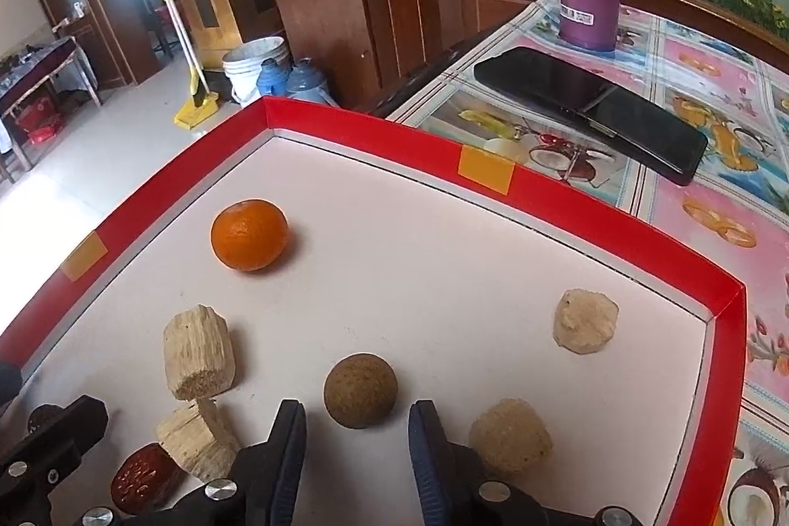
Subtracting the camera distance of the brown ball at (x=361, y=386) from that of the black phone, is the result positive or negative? Positive
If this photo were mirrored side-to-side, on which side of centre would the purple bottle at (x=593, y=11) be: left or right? Left
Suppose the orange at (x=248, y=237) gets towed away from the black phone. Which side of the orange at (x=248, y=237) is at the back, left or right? Right
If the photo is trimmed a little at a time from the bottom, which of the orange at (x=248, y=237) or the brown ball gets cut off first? The brown ball
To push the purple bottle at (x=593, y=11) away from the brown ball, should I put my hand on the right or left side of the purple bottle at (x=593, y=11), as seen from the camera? Left
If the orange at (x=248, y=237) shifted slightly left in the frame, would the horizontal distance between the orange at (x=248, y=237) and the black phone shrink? No
